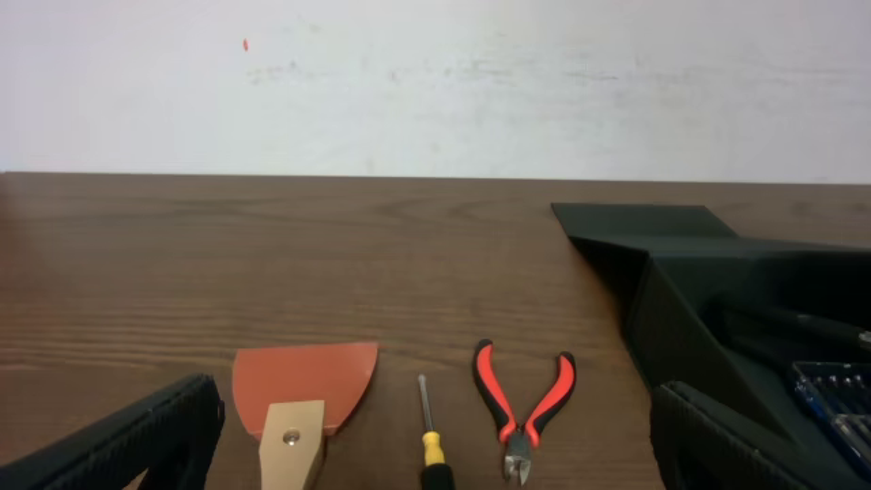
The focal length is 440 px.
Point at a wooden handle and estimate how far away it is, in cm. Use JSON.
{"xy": [291, 440], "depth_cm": 25.7}
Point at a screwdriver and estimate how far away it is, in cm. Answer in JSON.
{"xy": [433, 462], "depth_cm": 25.0}
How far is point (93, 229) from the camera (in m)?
0.487
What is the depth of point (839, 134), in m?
0.644
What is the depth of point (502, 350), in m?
0.342
